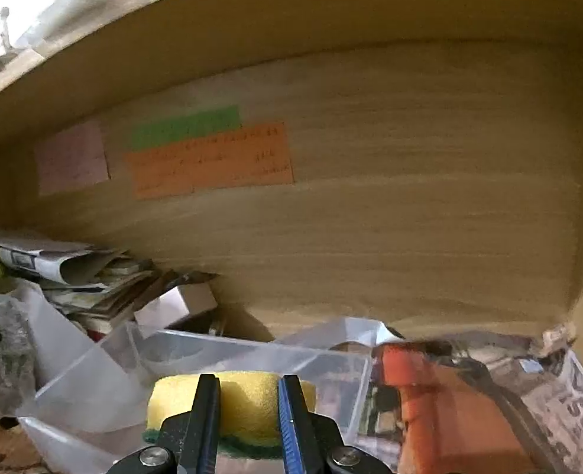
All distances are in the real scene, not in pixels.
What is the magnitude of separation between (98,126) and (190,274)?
0.229 m

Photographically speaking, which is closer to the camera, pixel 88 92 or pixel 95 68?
pixel 95 68

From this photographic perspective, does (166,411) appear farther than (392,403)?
No

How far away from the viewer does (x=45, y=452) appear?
0.711 ft

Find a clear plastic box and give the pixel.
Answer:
(255,362)

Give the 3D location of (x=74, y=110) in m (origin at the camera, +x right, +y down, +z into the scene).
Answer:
(-0.241, -0.157, 0.352)

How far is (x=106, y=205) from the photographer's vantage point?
44.1 centimetres

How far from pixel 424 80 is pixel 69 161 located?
446 millimetres

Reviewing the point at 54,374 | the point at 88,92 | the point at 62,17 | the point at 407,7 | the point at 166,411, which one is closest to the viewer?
the point at 166,411

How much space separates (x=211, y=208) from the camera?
1.339 feet

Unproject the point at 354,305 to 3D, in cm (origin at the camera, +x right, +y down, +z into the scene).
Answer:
(7.1, 7.4, 40.1)

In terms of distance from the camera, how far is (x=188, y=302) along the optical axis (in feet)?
1.240

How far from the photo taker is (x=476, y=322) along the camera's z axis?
0.368 m

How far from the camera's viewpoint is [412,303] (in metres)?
0.384

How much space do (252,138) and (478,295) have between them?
0.956 feet

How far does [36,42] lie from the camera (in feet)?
0.508

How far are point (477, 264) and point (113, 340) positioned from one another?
0.385m

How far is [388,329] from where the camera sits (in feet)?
1.241
